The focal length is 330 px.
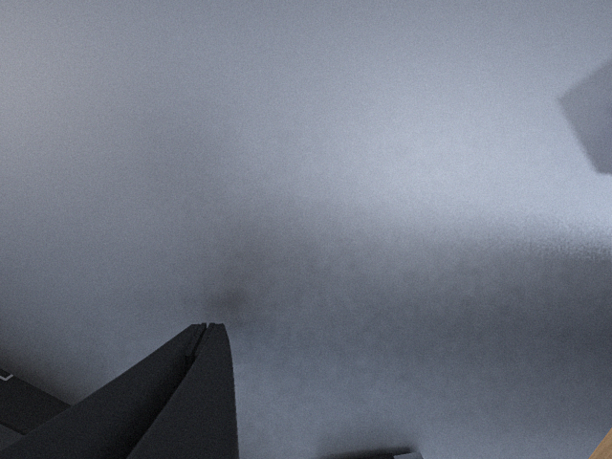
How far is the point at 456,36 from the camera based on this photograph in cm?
11.5

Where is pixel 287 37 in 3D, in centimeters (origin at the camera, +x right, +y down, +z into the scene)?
(-0.6, -6.6, 11.2)

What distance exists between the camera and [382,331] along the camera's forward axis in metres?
0.132

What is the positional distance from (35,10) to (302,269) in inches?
4.92

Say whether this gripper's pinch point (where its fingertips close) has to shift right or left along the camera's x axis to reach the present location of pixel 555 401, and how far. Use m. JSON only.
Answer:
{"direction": "right", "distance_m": 0.143}

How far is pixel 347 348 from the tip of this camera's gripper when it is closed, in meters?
0.054

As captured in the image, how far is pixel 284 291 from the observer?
127mm

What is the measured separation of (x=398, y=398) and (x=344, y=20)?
0.485 feet

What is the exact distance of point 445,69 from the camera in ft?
0.383

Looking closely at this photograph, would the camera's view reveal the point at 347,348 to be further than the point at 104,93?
Yes

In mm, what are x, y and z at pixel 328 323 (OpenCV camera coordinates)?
(9, 38, 130)

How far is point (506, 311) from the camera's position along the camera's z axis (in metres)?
0.134

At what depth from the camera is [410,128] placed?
0.120 meters

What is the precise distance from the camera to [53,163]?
0.115m

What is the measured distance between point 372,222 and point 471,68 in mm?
66

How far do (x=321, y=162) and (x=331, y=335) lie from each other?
6.8cm

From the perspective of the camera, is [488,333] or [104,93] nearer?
[104,93]

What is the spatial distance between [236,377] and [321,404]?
0.122 ft

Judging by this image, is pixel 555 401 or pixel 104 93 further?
pixel 555 401

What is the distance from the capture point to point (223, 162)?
118mm

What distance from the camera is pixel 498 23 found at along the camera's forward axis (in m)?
0.115

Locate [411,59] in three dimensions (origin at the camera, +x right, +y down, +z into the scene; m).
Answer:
(0.038, -0.060, 0.116)

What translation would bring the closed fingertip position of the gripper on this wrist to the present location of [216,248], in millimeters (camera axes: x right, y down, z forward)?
(1, -33, 6)

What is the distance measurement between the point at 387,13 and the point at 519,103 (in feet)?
0.192
